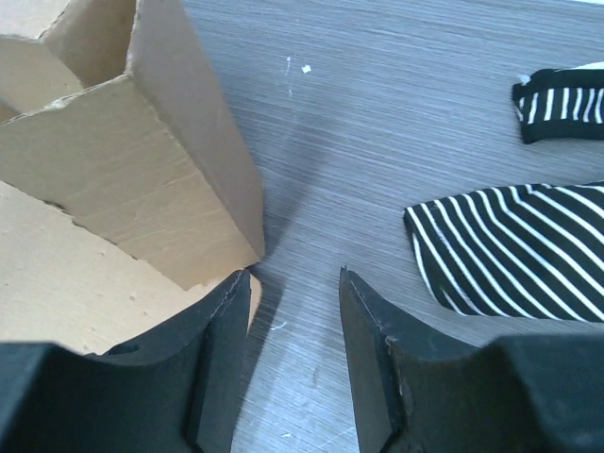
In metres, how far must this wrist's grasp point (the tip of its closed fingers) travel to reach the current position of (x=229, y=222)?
0.068

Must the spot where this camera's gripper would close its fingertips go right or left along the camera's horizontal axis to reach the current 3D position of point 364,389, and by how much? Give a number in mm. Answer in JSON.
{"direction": "right", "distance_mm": 19}

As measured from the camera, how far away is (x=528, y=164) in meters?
0.258

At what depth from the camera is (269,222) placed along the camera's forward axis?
287 millimetres

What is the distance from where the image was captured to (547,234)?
212 millimetres

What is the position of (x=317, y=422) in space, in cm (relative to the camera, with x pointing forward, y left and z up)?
(24.9, -1.4, -12.9)

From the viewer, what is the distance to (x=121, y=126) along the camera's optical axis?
12.3 cm

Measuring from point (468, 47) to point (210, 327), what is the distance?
0.300 m

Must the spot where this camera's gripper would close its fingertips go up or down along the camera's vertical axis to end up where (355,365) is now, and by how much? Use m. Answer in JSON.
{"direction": "down", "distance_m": 0.021}

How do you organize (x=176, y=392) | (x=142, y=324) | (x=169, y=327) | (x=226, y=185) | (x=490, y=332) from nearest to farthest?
(x=176, y=392), (x=169, y=327), (x=226, y=185), (x=490, y=332), (x=142, y=324)

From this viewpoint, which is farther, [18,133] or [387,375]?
[18,133]

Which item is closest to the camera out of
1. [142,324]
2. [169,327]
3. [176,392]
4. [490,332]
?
[176,392]

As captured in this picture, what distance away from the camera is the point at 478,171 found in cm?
26.4

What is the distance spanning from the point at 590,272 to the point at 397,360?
20.0cm

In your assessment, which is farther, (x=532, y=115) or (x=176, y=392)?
(x=532, y=115)

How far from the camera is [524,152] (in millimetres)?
260

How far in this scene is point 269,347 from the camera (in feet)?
0.872

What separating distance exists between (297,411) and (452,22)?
0.318m

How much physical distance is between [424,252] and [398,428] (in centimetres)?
19.0

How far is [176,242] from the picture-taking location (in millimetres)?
207

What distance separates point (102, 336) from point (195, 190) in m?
0.195

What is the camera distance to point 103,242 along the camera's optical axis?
0.312m

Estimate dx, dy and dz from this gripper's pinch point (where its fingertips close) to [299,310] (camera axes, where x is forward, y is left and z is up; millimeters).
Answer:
(118, -4, -40)

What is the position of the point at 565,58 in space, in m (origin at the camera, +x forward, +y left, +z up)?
(0.268, -0.196, 0.126)

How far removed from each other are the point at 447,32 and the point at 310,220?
0.185m

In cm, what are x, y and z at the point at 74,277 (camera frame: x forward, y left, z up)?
(31.0, 18.8, -4.0)

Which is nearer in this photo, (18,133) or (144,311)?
(18,133)
